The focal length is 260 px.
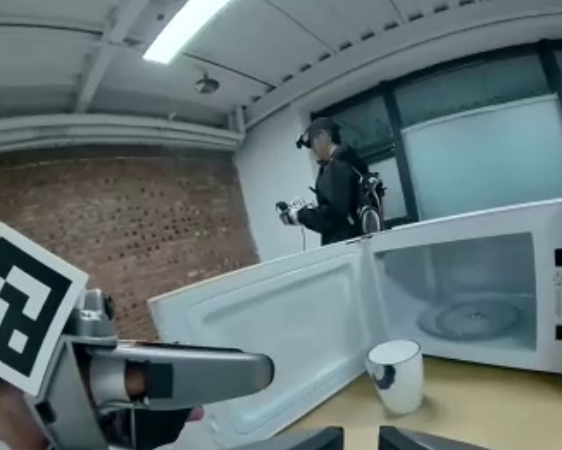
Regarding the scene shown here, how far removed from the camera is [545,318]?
205 millimetres

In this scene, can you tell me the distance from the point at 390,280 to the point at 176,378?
18.20 inches

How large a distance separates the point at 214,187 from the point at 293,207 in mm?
1987

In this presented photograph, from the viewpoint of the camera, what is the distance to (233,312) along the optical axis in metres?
0.343

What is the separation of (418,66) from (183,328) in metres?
3.050

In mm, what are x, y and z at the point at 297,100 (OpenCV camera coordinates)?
(130, -1404, 3035)

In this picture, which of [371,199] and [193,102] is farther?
[193,102]

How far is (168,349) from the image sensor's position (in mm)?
136

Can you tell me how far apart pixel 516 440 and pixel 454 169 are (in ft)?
8.531

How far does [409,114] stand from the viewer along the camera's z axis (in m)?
2.518

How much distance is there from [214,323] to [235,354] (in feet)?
0.664

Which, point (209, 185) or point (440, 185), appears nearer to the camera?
point (440, 185)

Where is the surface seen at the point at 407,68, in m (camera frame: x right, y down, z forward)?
(1.128, -1.657, 2.392)

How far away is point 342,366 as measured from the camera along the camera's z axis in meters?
0.391

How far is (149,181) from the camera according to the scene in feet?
9.581

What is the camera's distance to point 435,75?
230.6 cm

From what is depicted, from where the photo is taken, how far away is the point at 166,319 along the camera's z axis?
11.81 inches

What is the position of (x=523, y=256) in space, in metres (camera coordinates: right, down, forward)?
(0.516, 0.033, 0.411)

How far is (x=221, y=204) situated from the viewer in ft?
11.237

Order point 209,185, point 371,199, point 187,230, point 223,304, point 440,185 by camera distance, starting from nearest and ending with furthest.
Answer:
1. point 223,304
2. point 371,199
3. point 440,185
4. point 187,230
5. point 209,185

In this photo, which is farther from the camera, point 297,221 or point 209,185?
point 209,185

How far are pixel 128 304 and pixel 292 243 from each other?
1.834 meters

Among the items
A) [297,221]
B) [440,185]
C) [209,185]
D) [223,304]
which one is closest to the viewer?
[223,304]
